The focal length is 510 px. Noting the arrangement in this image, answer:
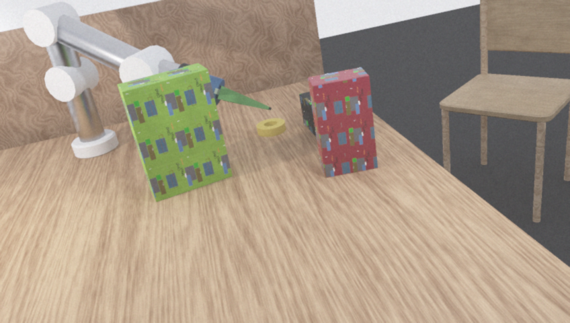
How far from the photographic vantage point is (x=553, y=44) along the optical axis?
2.101 metres

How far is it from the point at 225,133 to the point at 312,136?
9.18 inches

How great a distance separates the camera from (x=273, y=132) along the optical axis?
1.176 metres

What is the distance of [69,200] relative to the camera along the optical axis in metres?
1.046

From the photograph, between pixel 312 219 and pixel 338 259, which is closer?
pixel 338 259

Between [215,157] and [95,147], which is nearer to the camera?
[215,157]

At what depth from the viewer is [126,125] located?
1.429m

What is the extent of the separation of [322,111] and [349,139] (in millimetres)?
75

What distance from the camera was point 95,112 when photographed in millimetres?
1236

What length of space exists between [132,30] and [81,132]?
36.1cm

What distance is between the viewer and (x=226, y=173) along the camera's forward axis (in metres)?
1.017

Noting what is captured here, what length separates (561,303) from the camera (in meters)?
0.585

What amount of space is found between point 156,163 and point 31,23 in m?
0.469

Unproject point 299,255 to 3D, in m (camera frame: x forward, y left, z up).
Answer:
(0.750, -0.021, -0.137)

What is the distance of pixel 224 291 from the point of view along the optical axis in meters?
0.703

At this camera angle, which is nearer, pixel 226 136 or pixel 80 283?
pixel 80 283

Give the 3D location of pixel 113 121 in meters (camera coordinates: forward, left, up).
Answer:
(1.520, 0.509, 0.119)
